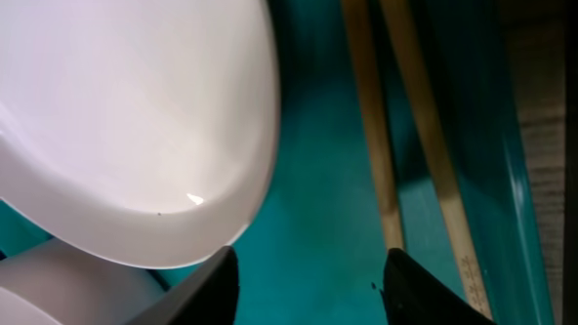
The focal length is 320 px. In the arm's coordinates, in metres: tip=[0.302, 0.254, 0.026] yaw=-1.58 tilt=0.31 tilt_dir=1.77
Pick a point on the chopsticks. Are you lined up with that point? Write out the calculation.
Chopsticks: at (372, 120)
Where the gripper would land: (335, 198)
Gap right in the picture ≈ 0.011 m
Gap up in the picture ≈ 0.034 m
Picture right, in the arm's axes = (cos(yaw), sin(yaw)) = (cos(-1.58), sin(-1.58)) = (-0.009, -1.000)
Picture up, in the arm's axes = (-sin(yaw), cos(yaw)) = (1.000, -0.009)
Move = gap right * picture right + gap up * picture up = 0.011 * (-0.009, -1.000) + 0.034 * (1.000, -0.009) = (0.034, -0.011) m
New position = tip + move = (0.302, 0.254) + (0.034, -0.011) = (0.336, 0.243) m
Length of the move = sqrt(0.034^2 + (-0.011)^2) = 0.036 m
Lined up (within 0.02 m)? 0.036 >= 0.02, so no
